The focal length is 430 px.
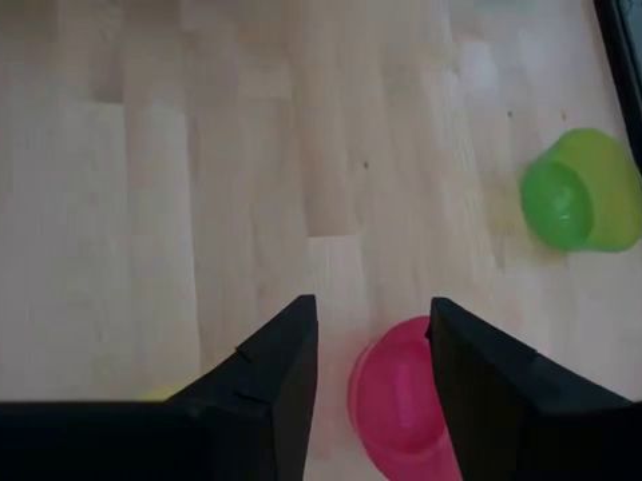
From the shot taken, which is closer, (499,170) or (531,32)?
(499,170)

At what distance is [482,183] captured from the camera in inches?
16.04

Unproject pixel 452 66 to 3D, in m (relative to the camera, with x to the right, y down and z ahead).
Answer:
(0.131, -0.173, 0.428)

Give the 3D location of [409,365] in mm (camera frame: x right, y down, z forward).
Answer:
(71, 100, 347)

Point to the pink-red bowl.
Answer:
(397,400)

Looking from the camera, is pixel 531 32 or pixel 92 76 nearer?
pixel 92 76

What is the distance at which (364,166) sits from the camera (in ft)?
1.228

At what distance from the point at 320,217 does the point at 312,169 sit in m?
0.041

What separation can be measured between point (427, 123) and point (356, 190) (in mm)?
103

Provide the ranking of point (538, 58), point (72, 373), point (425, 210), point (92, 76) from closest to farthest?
point (72, 373) → point (92, 76) → point (425, 210) → point (538, 58)

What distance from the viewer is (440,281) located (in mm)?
373

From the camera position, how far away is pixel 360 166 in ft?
1.224

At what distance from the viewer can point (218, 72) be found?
0.354 meters

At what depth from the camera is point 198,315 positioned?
309 mm

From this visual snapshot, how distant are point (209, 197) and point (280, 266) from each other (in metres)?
0.075

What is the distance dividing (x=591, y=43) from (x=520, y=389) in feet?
1.911

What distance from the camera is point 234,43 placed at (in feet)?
1.193

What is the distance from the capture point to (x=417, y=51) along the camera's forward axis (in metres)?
0.419
